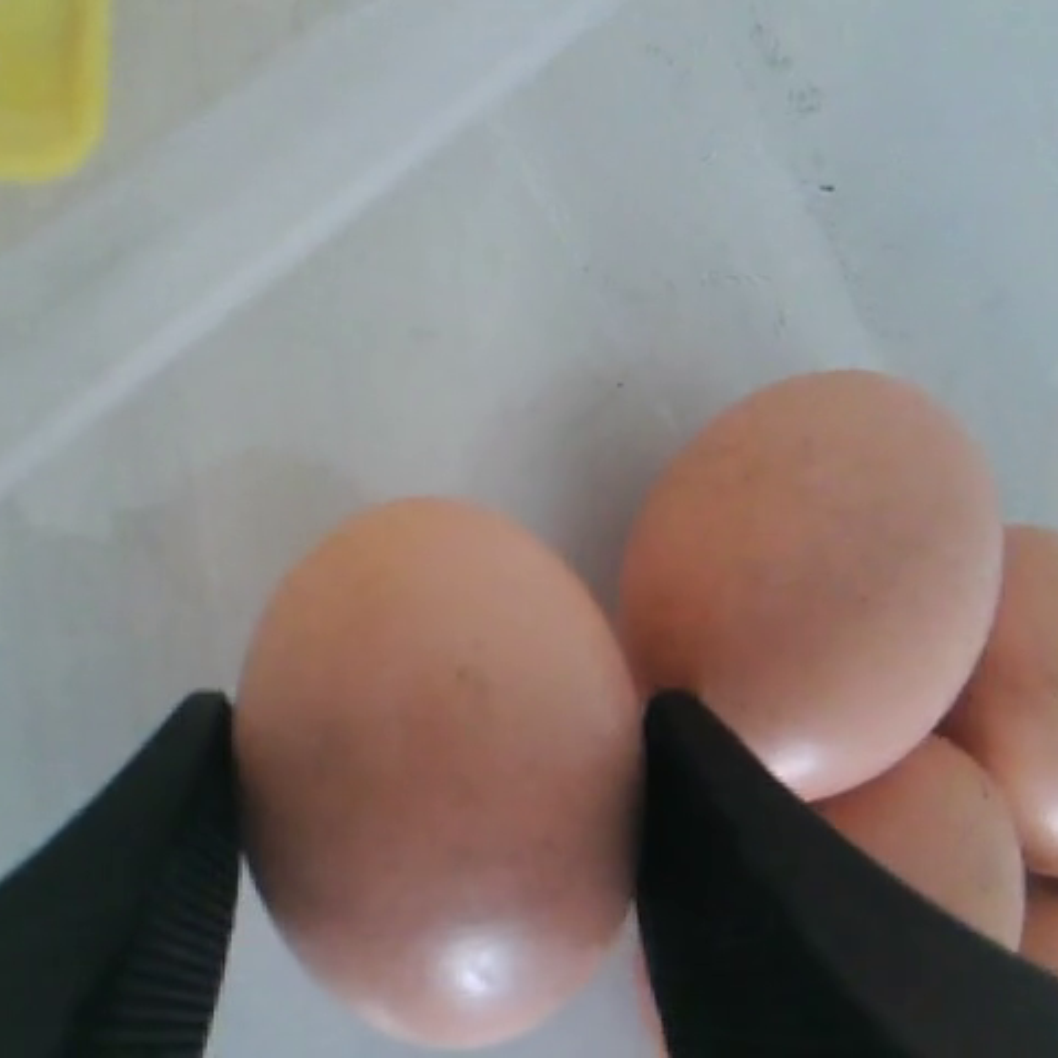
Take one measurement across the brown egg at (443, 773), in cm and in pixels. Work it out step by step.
True size ≈ 3.9 cm
Endpoints: (241, 773), (640, 773)
Size in the image = 640 − 241 = 399 px
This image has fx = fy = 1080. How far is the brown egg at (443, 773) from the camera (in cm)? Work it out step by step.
Distance from the camera = focal length × true size ÷ size in the image = 1080 × 3.9 ÷ 399 = 10.6 cm
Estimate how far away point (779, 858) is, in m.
0.09
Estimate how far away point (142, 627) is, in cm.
12.8
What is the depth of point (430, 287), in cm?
14.1
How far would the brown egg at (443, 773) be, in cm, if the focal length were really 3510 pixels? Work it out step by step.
Distance from the camera = focal length × true size ÷ size in the image = 3510 × 3.9 ÷ 399 = 34.3 cm
